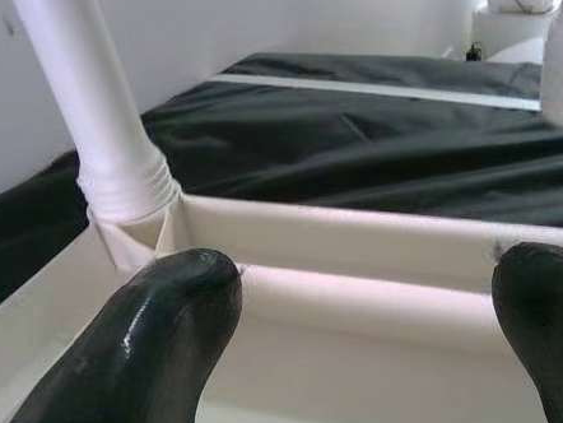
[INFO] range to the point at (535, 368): 8.4 centimetres
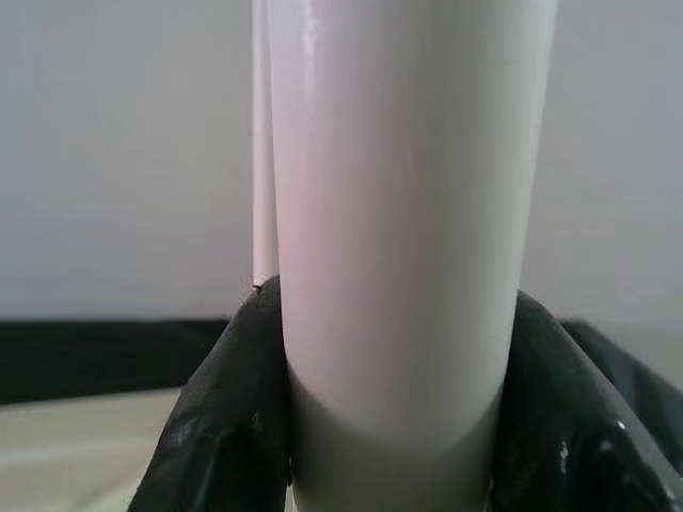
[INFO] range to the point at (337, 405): 6.2 centimetres
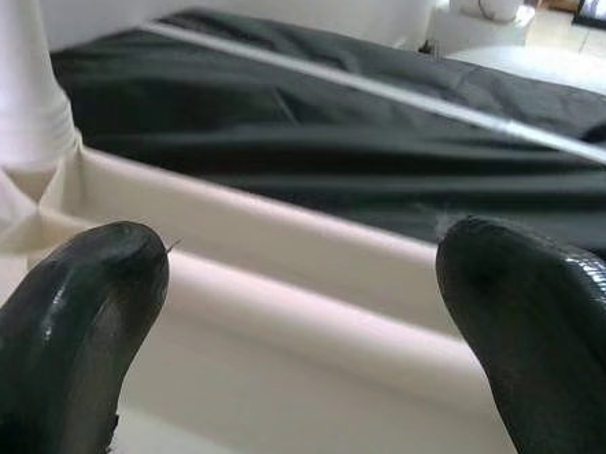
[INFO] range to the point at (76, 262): 7.3 centimetres
